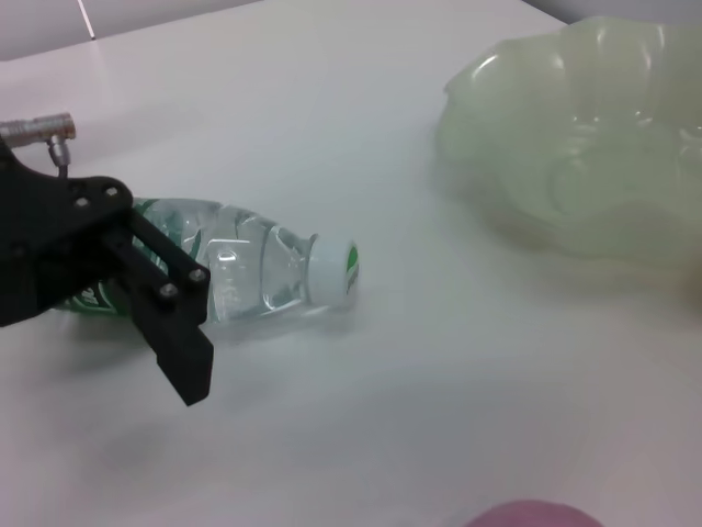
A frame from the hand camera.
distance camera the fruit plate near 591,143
16.3in from the camera.

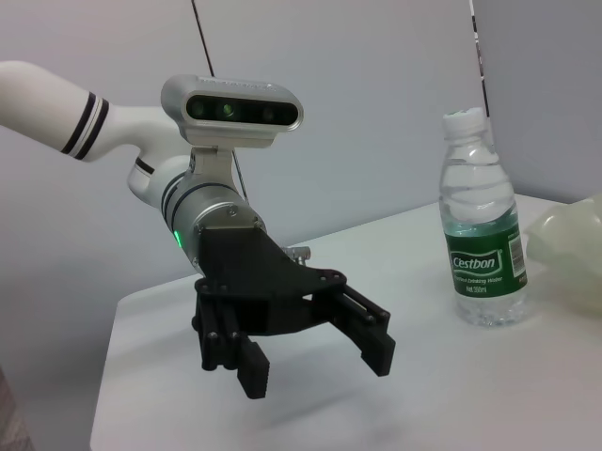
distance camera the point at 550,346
16.9in from the camera.

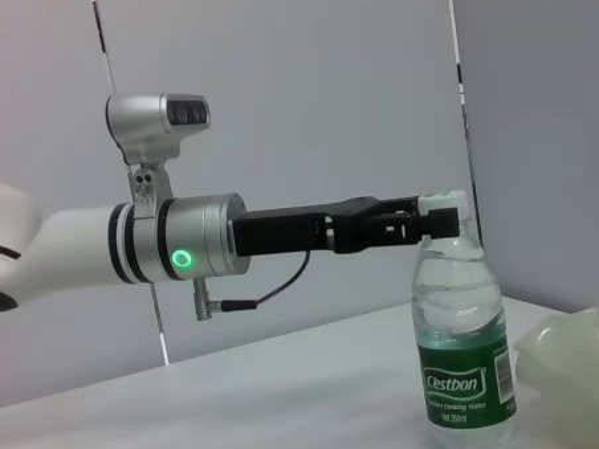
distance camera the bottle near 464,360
19.7in from the camera.

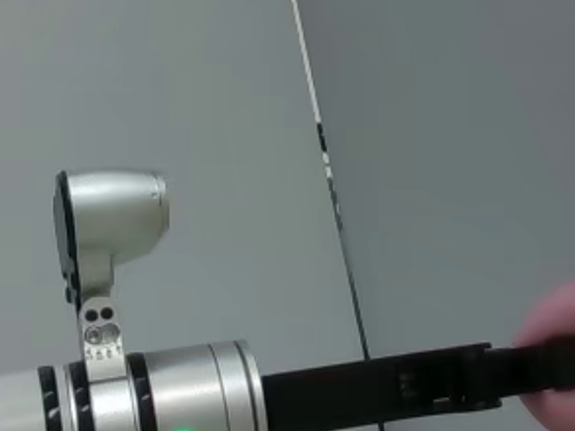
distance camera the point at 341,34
36.7in from the camera.

